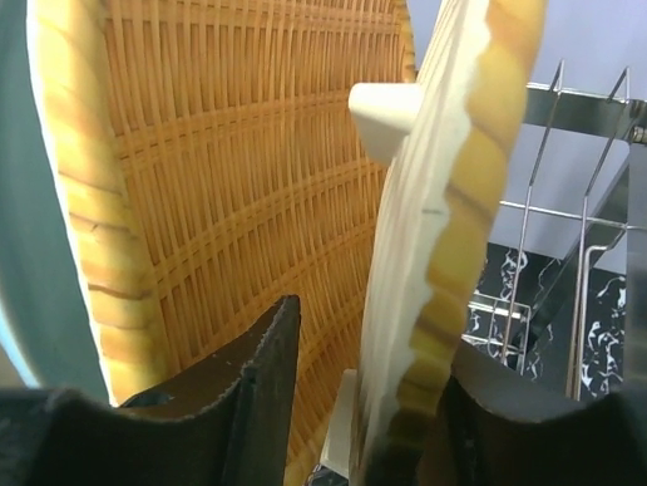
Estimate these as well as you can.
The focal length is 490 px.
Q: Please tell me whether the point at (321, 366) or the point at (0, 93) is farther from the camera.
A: The point at (321, 366) is the farther one.
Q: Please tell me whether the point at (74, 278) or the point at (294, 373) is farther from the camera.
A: The point at (294, 373) is the farther one.
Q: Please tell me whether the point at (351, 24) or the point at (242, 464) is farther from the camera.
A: The point at (351, 24) is the farther one.
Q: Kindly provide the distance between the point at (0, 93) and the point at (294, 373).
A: Around 9.3 cm.
